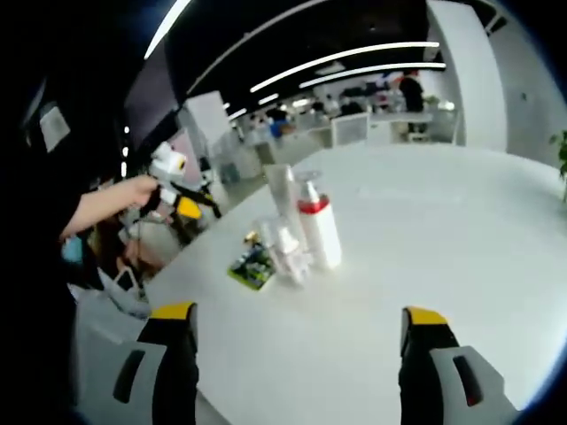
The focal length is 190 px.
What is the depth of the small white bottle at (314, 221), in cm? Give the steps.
Physical size ≈ 4.6 cm
Endpoints: (302, 225), (333, 217)
Size in the image = √((333 - 302)² + (225 - 217)²) = 32 px
Depth = focal length · physical size / size in the image = 190 · 4.6 / 32 = 27.3 cm
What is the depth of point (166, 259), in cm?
140.5
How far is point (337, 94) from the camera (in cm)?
367.8
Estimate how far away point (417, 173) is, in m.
0.505
